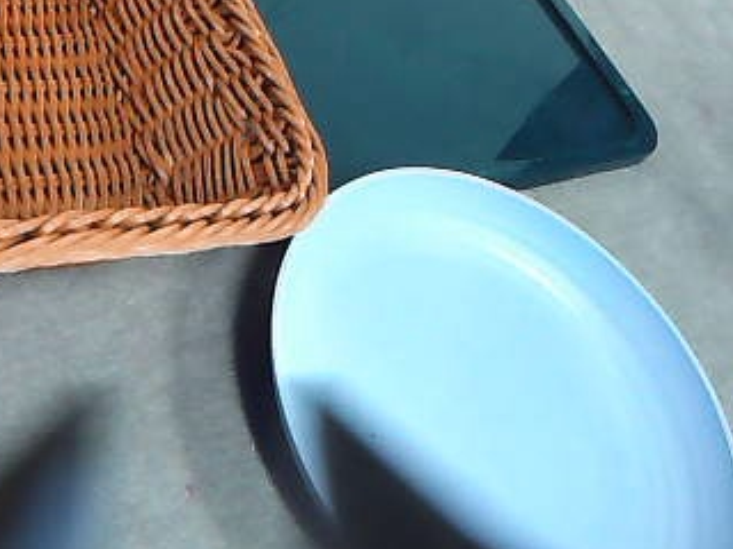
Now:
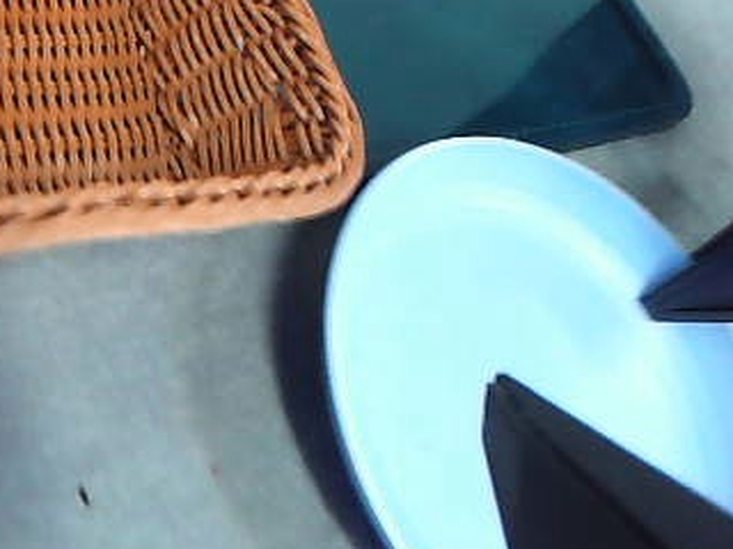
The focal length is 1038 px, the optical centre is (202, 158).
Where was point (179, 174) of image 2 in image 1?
[153, 205]
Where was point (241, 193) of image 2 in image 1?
[210, 219]
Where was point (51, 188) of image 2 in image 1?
[29, 217]
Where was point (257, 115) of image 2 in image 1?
[227, 149]
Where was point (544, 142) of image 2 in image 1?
[503, 179]
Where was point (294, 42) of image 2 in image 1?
[260, 80]
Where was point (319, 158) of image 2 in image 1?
[285, 187]
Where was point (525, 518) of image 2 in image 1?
on the gripper
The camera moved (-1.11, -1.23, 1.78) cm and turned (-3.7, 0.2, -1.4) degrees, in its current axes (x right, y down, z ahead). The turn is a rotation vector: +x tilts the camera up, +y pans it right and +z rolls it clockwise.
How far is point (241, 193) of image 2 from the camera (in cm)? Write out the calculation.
In image 1: (210, 219)
Lens distortion: small
Corrected for the turn = (210, 219) rotated by (3.7, -0.2, 1.4) degrees = (206, 152)
Parallax in y = 152 - 193 = -41 px
Pixels from centre = 152 - 158 = -6 px
Depth = (focal length * move down - pixels from centre * move ahead) / parallax = (1038 * (-1.23) - (-6) * 1.78) / (-41) = (-1276.74 - (-10.68)) / (-41) = -1266.06 / (-41) = 30.9 cm
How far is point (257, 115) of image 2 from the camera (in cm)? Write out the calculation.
In image 1: (227, 149)
Lens distortion: small
Corrected for the turn = (227, 149) rotated by (3.7, -0.2, 1.4) degrees = (224, 82)
Parallax in x = 224 - 257 = -33 px
Pixels from centre = 224 - 202 = 22 px
Depth = (focal length * move right - pixels from centre * move ahead) / parallax = (1038 * (-1.11) - 22 * 1.78) / (-33) = (-1152.18 - 39.16) / (-33) = -1191.34 / (-33) = 36.1 cm
